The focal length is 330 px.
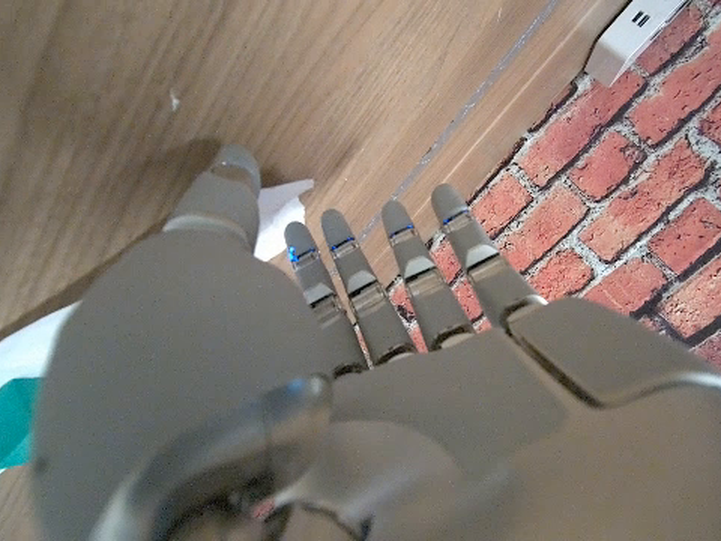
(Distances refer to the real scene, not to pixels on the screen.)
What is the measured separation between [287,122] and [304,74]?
0.021 m

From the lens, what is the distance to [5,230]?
0.106 m

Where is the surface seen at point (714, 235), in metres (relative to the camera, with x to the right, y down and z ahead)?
(0.468, -0.043, 0.438)

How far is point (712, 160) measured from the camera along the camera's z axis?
0.438m

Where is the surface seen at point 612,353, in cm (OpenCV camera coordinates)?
(4.7, 1.4, 6.2)

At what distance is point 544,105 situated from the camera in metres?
0.473

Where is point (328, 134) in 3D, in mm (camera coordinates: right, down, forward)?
(-18, -68, 185)

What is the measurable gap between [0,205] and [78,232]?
23mm

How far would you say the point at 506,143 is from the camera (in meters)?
0.483

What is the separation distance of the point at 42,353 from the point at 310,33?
169 millimetres

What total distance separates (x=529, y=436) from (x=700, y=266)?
0.578 m

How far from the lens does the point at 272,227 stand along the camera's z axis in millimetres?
201

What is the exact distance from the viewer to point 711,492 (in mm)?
44

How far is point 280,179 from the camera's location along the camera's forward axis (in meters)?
0.182

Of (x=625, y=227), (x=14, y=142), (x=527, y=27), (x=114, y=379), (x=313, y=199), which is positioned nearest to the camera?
(x=114, y=379)

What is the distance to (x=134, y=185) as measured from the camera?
126 mm

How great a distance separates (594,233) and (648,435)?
1.747 feet

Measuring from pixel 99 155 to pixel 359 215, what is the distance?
19.8cm

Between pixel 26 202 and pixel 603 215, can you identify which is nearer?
pixel 26 202

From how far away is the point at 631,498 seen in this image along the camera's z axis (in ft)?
0.150

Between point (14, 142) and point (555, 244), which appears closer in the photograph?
point (14, 142)

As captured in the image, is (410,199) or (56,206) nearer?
(56,206)

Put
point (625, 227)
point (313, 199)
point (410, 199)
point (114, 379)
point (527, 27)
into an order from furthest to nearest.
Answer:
point (625, 227)
point (410, 199)
point (527, 27)
point (313, 199)
point (114, 379)
